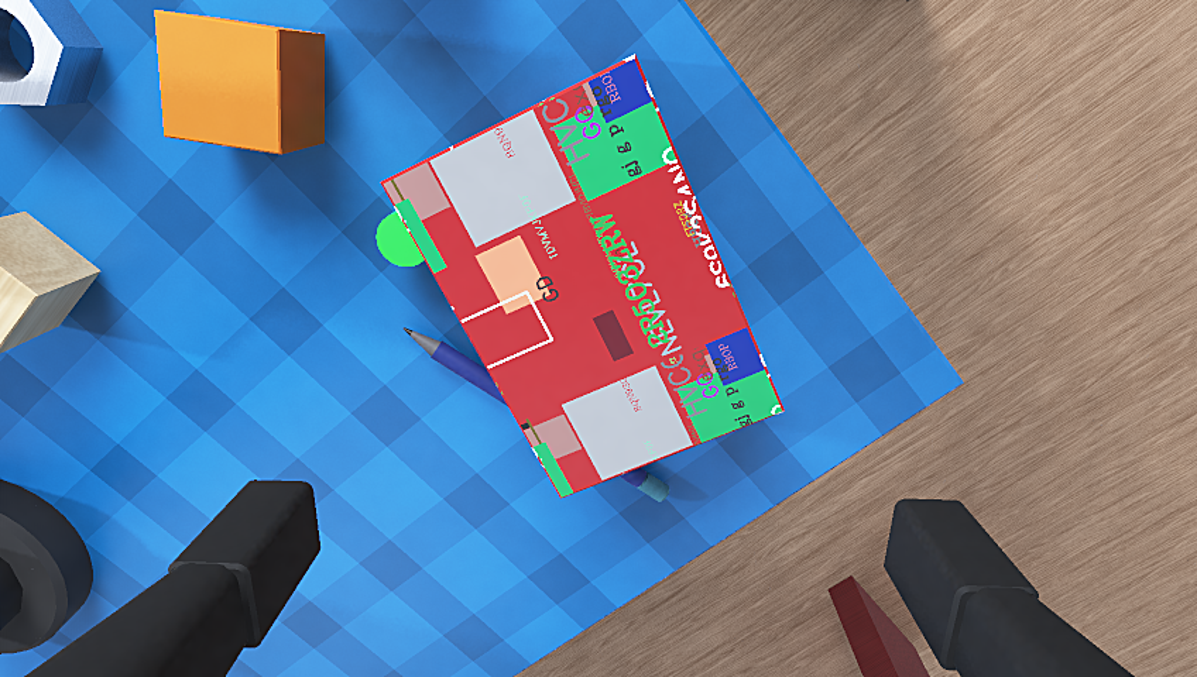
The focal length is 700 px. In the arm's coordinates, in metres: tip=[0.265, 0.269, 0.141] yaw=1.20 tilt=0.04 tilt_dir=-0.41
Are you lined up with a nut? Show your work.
Nut: pixel (55, 54)
Going straight down, the gripper lands at: (607, 314)
Offset right in the image ≈ -0.188 m
Offset up in the image ≈ 0.065 m
Image right, in the arm's axes = (cos(yaw), sin(yaw)) = (cos(1.20), sin(1.20)) = (0.362, 0.932)
Image up, in the arm's axes = (-sin(yaw), cos(yaw)) = (-0.932, 0.362)
Move = offset right · image right + offset up · image up = -0.188 · (0.362, 0.932) + 0.065 · (-0.932, 0.362) = (-0.129, -0.152) m
New position = tip + move = (0.265, 0.269) + (-0.129, -0.152) = (0.136, 0.117) m
Distance to move = √((-0.129)² + (-0.152)²) = 0.199 m
Lined up (within 0.02 m)? 0.199 ≥ 0.02, so no
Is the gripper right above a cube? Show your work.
Cube: pixel (240, 83)
Going straight down, the gripper lands at: (607, 314)
Offset right in the image ≈ -0.118 m
Offset up in the image ≈ 0.057 m
Image right, in the arm's axes = (cos(yaw), sin(yaw)) = (cos(1.20), sin(1.20)) = (0.362, 0.932)
Image up, in the arm's axes = (-sin(yaw), cos(yaw)) = (-0.932, 0.362)
Move = offset right · image right + offset up · image up = -0.118 · (0.362, 0.932) + 0.057 · (-0.932, 0.362) = (-0.096, -0.089) m
New position = tip + move = (0.265, 0.269) + (-0.096, -0.089) = (0.169, 0.180) m
Distance to move = √((-0.096)² + (-0.089)²) = 0.131 m
Lined up (within 0.02 m)? 0.131 ≥ 0.02, so no
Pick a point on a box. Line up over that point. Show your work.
Box: pixel (589, 281)
Going straight down, the gripper lands at: (607, 314)
Offset right in the image ≈ -0.005 m
Offset up in the image ≈ 0.009 m
Image right, in the arm's axes = (cos(yaw), sin(yaw)) = (cos(1.20), sin(1.20)) = (0.362, 0.932)
Image up, in the arm's axes = (-sin(yaw), cos(yaw)) = (-0.932, 0.362)
Move = offset right · image right + offset up · image up = -0.005 · (0.362, 0.932) + 0.009 · (-0.932, 0.362) = (-0.010, -0.001) m
New position = tip + move = (0.265, 0.269) + (-0.010, -0.001) = (0.255, 0.268) m
Distance to move = √((-0.010)² + (-0.001)²) = 0.010 m
Lined up before moving (within 0.02 m)? 0.010 < 0.02, so yes
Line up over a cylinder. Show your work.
Cylinder: pixel (397, 241)
Going straight down, the gripper lands at: (607, 314)
Offset right in the image ≈ -0.076 m
Offset up in the image ≈ 0.005 m
Image right, in the arm's axes = (cos(yaw), sin(yaw)) = (cos(1.20), sin(1.20)) = (0.362, 0.932)
Image up, in the arm's axes = (-sin(yaw), cos(yaw)) = (-0.932, 0.362)
Move = offset right · image right + offset up · image up = -0.076 · (0.362, 0.932) + 0.005 · (-0.932, 0.362) = (-0.032, -0.069) m
New position = tip + move = (0.265, 0.269) + (-0.032, -0.069) = (0.233, 0.200) m
Distance to move = √((-0.032)² + (-0.069)²) = 0.076 m
Lined up before moving (within 0.02 m)? 0.076 ≥ 0.02, so no
